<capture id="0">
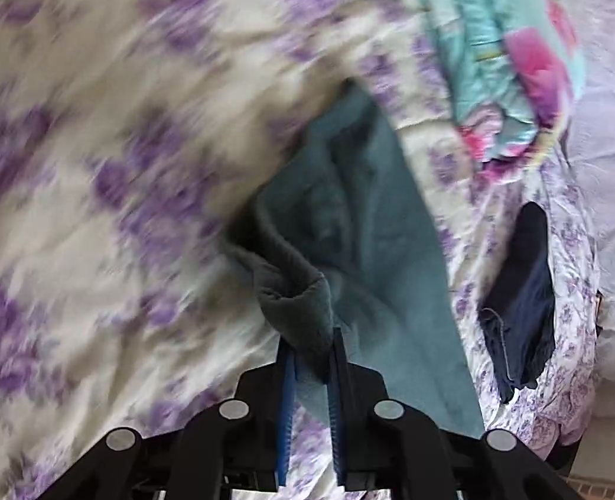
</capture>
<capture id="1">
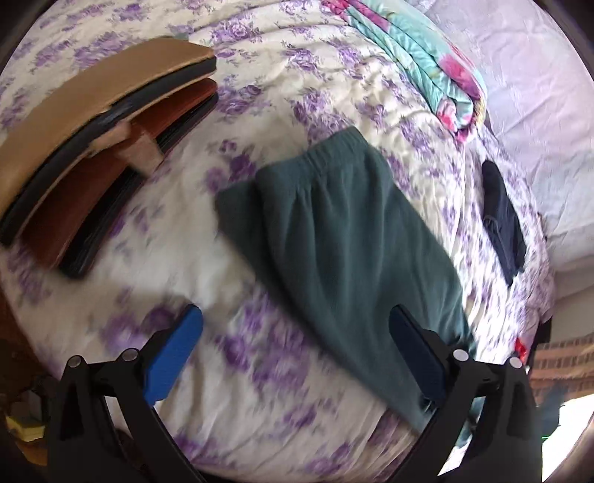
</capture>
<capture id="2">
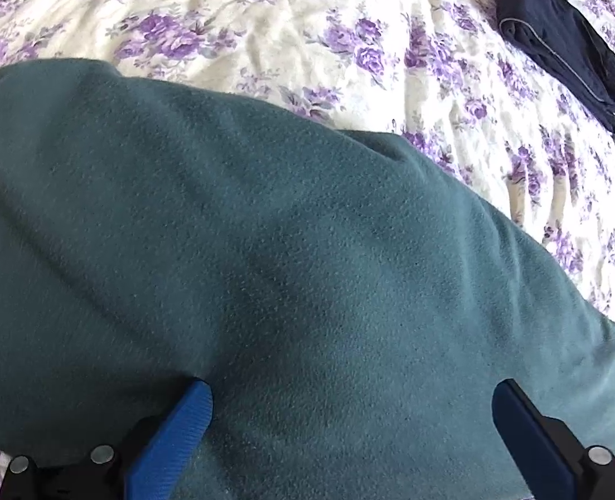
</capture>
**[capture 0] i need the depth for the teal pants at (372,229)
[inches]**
9

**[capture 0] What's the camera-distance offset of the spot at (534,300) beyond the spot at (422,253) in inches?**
9

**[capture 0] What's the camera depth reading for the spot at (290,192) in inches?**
8

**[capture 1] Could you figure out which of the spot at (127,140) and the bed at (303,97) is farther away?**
bed at (303,97)

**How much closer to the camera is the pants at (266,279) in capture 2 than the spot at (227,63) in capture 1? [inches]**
1

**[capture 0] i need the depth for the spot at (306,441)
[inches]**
8

